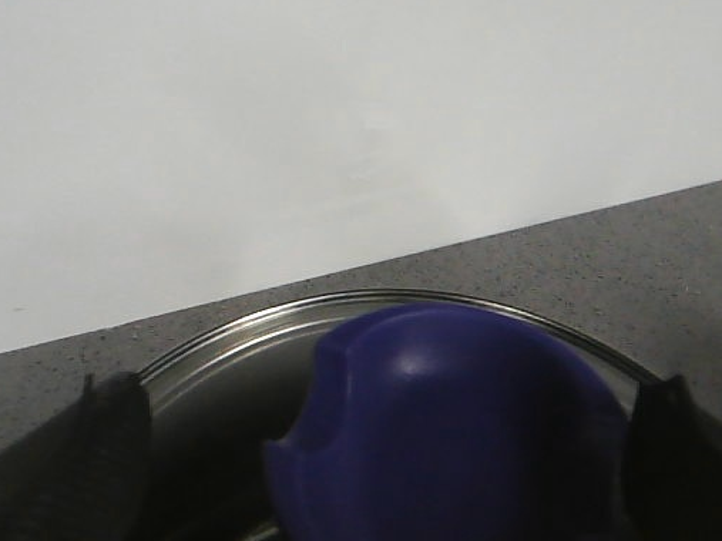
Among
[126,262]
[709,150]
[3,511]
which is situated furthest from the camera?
[709,150]

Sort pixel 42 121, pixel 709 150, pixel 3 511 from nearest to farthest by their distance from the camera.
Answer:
pixel 3 511, pixel 42 121, pixel 709 150

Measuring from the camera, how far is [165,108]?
0.34m

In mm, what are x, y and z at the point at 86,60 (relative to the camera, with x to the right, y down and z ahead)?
(-121, -93, 312)

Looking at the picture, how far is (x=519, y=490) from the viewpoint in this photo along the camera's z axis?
4.65 inches

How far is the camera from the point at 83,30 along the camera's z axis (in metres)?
0.30

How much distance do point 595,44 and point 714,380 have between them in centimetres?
20.9

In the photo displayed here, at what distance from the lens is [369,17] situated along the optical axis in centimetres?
35.3

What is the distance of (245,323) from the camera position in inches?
7.86

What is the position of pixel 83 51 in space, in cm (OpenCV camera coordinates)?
(-12.1, -9.6, 30.9)

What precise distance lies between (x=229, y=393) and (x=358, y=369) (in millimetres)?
80

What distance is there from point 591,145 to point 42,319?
358 millimetres

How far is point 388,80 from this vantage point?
1.244ft

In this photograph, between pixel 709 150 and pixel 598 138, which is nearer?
pixel 598 138

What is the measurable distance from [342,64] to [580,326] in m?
0.21

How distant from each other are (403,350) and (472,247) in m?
0.35

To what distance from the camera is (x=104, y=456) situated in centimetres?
9.8

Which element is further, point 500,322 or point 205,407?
point 205,407

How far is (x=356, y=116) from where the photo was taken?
0.39 meters

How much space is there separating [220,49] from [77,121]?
7.3 cm

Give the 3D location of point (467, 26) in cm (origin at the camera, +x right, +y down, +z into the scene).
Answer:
(5.9, -13.5, 37.8)

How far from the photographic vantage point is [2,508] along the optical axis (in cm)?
7.6

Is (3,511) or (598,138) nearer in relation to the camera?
(3,511)
